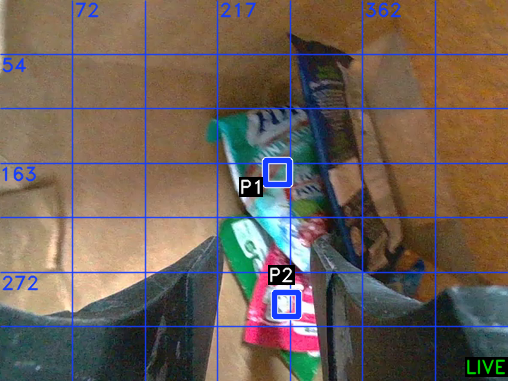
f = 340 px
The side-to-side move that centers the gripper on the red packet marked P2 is 0.8 cm right.
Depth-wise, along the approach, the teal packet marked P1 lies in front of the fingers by 10.5 cm.
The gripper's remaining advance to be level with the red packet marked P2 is 1.7 cm.
